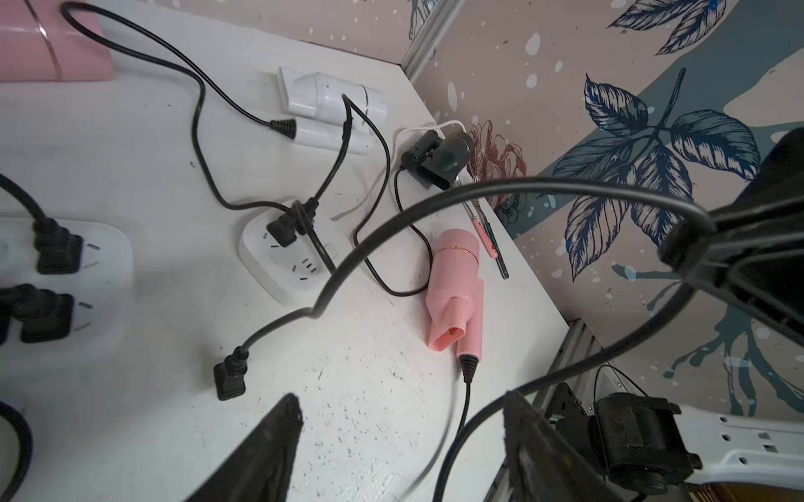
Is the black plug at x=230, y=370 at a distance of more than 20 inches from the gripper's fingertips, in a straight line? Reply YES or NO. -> NO
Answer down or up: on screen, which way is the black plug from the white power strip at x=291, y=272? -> down
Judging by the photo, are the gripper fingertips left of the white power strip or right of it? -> right
